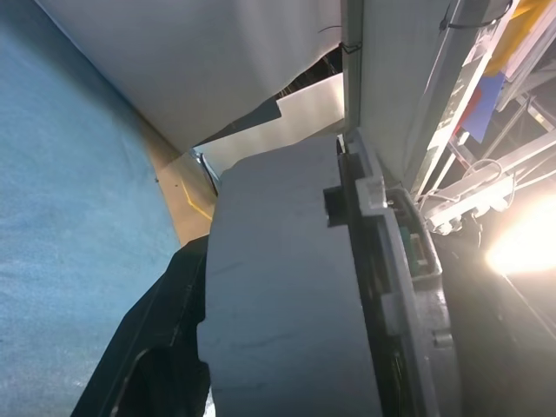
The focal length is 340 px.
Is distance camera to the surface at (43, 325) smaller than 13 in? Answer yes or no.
yes
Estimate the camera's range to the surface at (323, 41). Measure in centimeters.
71.6
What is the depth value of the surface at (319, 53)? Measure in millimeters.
745
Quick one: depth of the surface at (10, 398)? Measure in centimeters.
14.5
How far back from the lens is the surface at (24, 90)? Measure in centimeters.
29.3
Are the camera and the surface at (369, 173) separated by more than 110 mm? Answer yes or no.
no
